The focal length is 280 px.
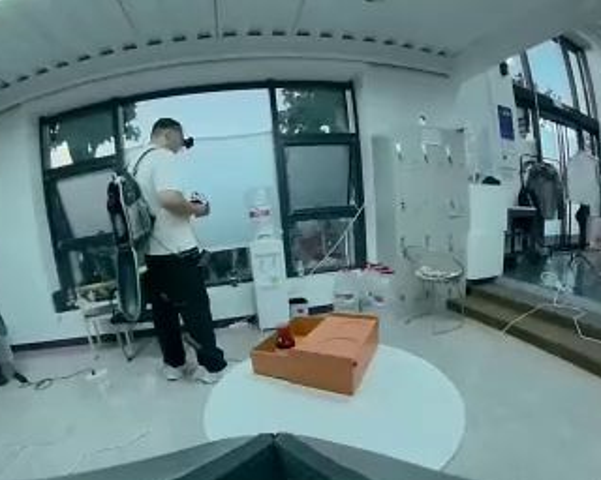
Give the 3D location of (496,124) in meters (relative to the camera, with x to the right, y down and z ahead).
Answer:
(2.691, -1.678, 3.549)

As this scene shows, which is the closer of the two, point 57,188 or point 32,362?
point 32,362

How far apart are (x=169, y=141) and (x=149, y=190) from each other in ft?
1.325

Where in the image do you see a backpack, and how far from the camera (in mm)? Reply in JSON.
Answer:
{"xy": [130, 216], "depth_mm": 1480}

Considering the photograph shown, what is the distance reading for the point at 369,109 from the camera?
10.277ft

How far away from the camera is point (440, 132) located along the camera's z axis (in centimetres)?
281.8

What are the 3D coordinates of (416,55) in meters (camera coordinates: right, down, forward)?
(1.370, -2.230, 3.122)

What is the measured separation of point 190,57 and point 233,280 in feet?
7.742

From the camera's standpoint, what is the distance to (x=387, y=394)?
1.624ft

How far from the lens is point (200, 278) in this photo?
1728 millimetres

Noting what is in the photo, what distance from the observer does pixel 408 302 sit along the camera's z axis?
9.084 feet

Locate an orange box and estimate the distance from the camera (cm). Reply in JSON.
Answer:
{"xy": [318, 347], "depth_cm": 56.6}

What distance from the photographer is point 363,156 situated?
130.96 inches

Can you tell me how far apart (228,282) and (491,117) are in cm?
405.1

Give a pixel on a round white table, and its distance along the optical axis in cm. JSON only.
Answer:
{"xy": [335, 404], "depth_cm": 47.5}

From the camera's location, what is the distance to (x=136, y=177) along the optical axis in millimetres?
1556

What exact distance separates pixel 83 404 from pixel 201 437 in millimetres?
997

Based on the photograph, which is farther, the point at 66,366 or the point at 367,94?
the point at 367,94

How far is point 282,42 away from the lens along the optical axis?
2.782 metres
